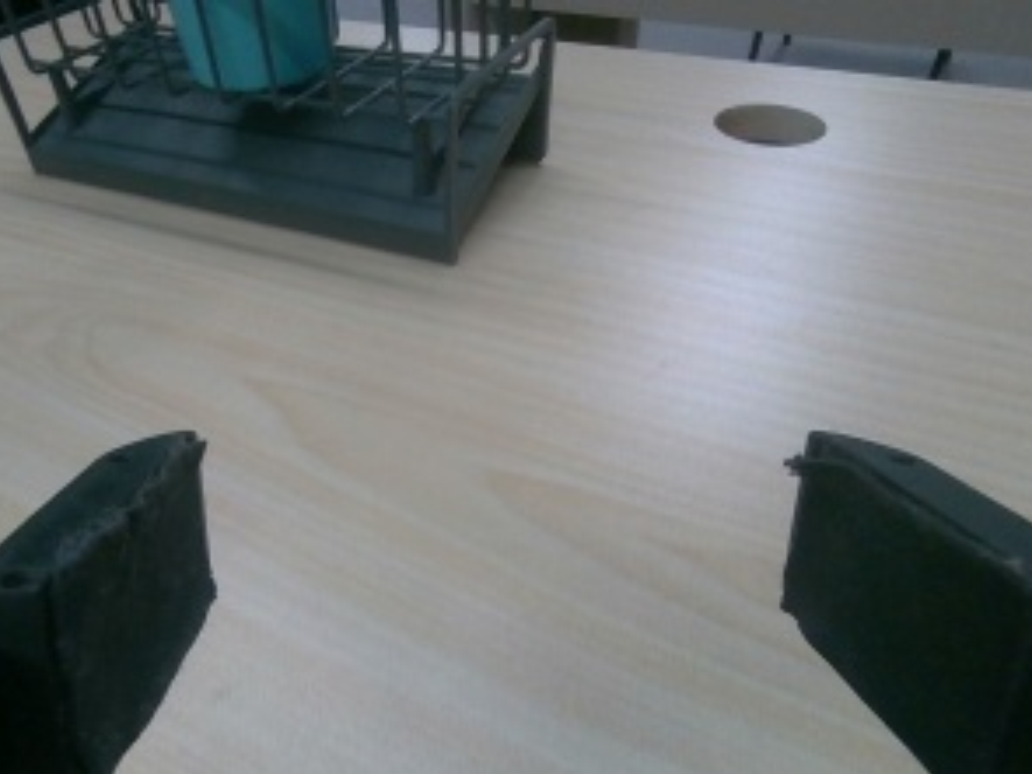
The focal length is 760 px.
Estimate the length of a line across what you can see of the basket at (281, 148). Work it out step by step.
Real size: about 24.9 cm
Edge pixels: (19, 131), (543, 131)
Size in pixels = 543 - 19 = 524 px
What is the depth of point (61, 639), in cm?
6.4
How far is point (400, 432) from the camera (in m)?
0.225
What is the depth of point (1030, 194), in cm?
30.4
